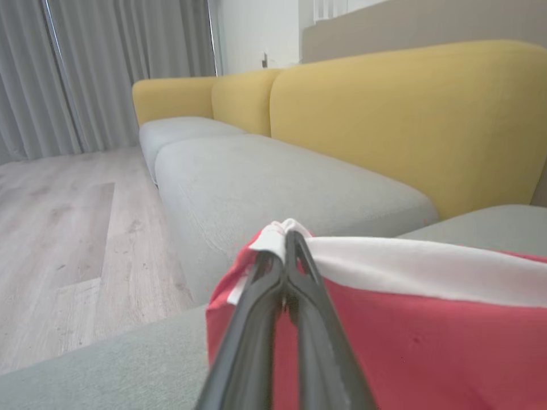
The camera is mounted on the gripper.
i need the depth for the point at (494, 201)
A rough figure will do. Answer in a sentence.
Measured from the camera, the point at (494, 201) is 64 centimeters away.

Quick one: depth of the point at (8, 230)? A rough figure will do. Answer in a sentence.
The point at (8, 230) lies at roughly 133 centimeters from the camera.

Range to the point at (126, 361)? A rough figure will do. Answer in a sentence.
Along the camera's viewing axis, the point at (126, 361) is 24 centimeters out.

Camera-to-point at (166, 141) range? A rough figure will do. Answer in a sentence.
The range from the camera to the point at (166, 141) is 143 centimeters.

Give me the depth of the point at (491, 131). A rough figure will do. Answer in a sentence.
The z-distance from the camera to the point at (491, 131) is 58 centimeters.

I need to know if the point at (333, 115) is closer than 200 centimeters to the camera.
Yes.

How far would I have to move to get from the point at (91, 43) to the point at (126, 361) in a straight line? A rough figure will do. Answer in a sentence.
Going straight from the point at (91, 43) to the point at (126, 361) covers 349 centimeters.

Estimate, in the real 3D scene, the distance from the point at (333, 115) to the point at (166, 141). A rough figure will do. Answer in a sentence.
The real-world distance between the point at (333, 115) and the point at (166, 141) is approximately 86 centimeters.

